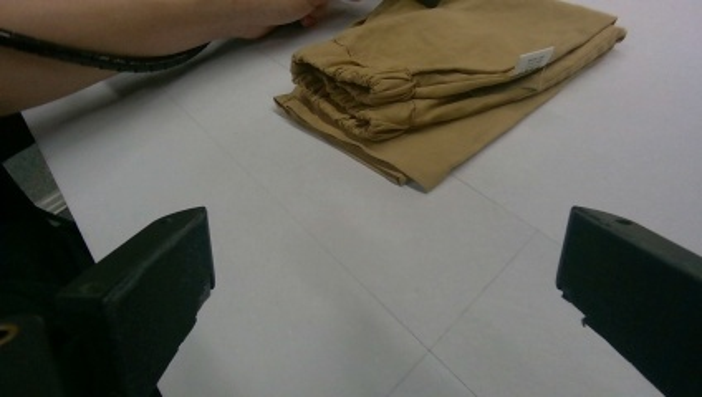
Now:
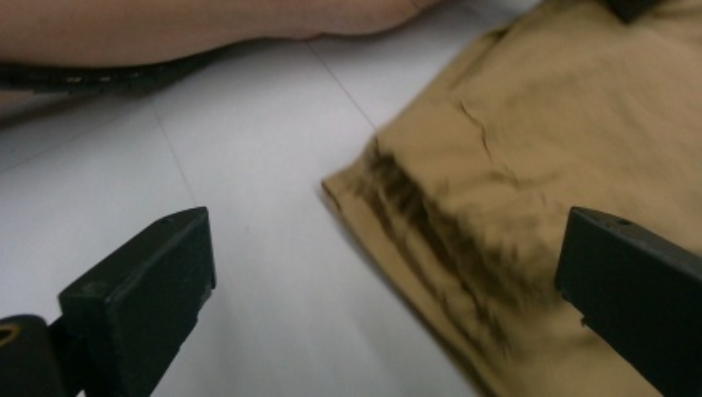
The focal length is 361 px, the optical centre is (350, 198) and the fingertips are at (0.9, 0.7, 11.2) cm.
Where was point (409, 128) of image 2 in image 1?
[309, 48]
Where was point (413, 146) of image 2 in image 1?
[312, 55]
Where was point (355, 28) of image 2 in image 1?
[279, 20]
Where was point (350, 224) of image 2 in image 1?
[292, 112]
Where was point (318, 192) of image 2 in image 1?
[274, 109]
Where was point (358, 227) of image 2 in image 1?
[297, 112]
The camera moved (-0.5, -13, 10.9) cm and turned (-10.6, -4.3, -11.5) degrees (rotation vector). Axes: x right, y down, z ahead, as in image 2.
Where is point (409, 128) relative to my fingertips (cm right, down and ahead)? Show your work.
In image 1: (309, 48)
Lens distortion: small
Corrected for the turn = (309, 48) rotated by (10.6, 4.3, 11.5) degrees = (374, -40)
Disparity in y = -40 - 128 = -168 px
Pixels from centre = -40 - 198 = -238 px
Depth = (focal length × move down - pixels from centre × move ahead) / disparity = (361 × (-13) - (-238) × 10.9) / (-168) = (-4693 - (-2594.2)) / (-168) = -2098.8 / (-168) = 12.5 cm
Right of the camera = (x - centre x) × depth / focal length = (409 - 350) × 12.5 / 361 = 2.0 cm
Down from the camera = (y - centre y) × depth / focal length = (128 - 198) × 12.5 / 361 = -2.4 cm
Offset = (right, down, depth) - fingertips = (2.0, -2.4, 12.5) - (0.9, 0.7, 11.2) = (1.1, -3.1, 1.3) cm
Between the fingers? no
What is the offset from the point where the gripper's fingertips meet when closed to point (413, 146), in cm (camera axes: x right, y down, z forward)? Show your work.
In image 1: (312, 55)
Lens distortion: small
Corrected for the turn = (312, 55) rotated by (10.6, 4.3, 11.5) degrees = (376, -31)
Disparity in y = -31 - 146 = -177 px
Pixels from centre = -31 - 198 = -229 px
Depth = (focal length × move down - pixels from centre × move ahead) / disparity = (361 × (-13) - (-229) × 10.9) / (-177) = (-4693 - (-2496.1)) / (-177) = -2196.9 / (-177) = 12.4 cm
Right of the camera = (x - centre x) × depth / focal length = (413 - 350) × 12.4 / 361 = 2.2 cm
Down from the camera = (y - centre y) × depth / focal length = (146 - 198) × 12.4 / 361 = -1.8 cm
Offset = (right, down, depth) - fingertips = (2.2, -1.8, 12.4) - (0.9, 0.7, 11.2) = (1.3, -2.5, 1.2) cm
Between the fingers? no
